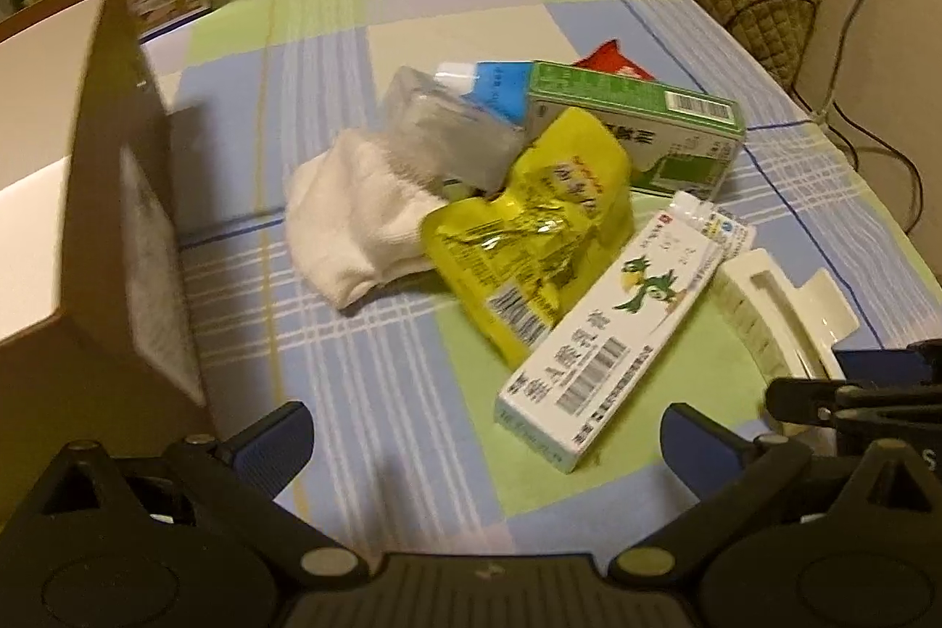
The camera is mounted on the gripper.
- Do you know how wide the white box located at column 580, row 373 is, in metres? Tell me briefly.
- Maybe 0.039 m.
